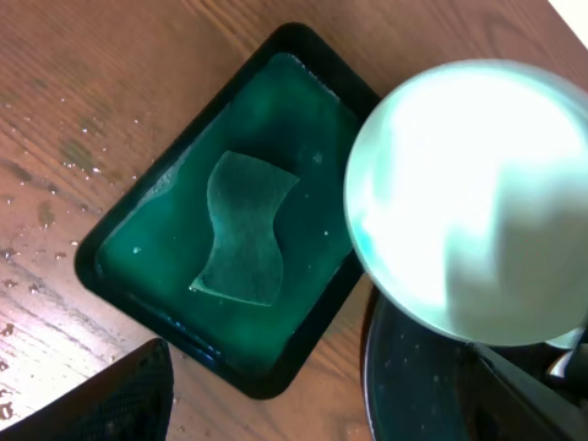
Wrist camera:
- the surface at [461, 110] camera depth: 24 cm.
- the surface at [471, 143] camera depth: 24 cm.
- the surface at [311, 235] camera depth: 37 cm.
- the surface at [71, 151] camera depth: 31 cm.
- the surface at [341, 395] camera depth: 37 cm.
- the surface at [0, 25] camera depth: 30 cm.
